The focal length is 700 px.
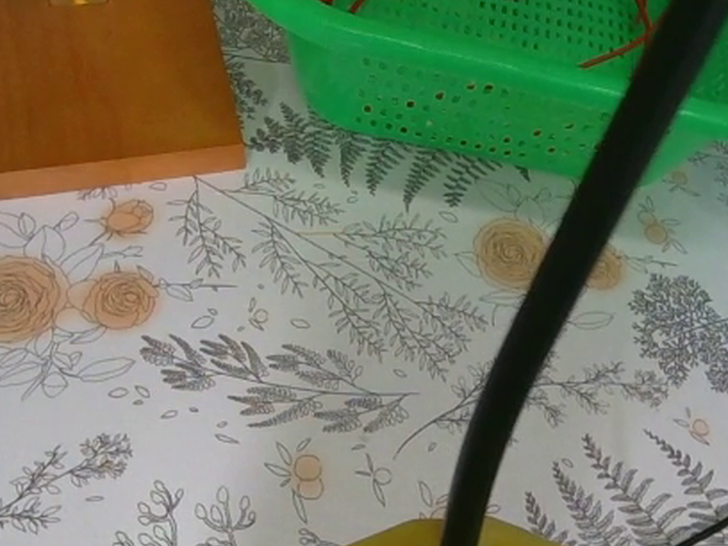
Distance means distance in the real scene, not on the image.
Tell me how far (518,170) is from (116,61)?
19.8 cm

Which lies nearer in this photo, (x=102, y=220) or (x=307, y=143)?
(x=102, y=220)

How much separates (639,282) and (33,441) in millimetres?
271

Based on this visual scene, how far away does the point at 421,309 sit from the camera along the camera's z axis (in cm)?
31.1

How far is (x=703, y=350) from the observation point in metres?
0.316

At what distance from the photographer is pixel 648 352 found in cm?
31.2

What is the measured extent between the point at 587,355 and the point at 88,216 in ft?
0.751

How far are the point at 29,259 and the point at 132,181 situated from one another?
0.177 feet

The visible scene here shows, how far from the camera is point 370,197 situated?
1.101 feet

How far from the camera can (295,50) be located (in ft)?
1.025

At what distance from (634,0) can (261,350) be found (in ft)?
0.999

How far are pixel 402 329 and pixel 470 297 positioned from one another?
3.6cm

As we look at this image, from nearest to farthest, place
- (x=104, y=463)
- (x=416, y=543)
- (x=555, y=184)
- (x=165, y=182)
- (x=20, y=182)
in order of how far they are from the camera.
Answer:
(x=416, y=543) → (x=104, y=463) → (x=20, y=182) → (x=165, y=182) → (x=555, y=184)

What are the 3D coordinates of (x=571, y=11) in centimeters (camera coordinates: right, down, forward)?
(12.5, -15.7, 41.0)

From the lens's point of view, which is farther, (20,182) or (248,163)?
(248,163)

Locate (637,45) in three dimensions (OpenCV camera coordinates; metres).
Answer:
(0.162, -0.135, 0.399)

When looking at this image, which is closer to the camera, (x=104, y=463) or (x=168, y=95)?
(x=104, y=463)

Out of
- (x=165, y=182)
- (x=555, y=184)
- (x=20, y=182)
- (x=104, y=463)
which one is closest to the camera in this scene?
(x=104, y=463)

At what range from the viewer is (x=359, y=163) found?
0.345 metres

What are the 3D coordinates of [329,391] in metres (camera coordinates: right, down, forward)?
(-0.014, 0.049, 0.288)

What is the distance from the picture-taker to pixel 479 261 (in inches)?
12.82

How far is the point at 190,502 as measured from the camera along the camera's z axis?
262 mm

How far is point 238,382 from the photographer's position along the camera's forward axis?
28.6 centimetres
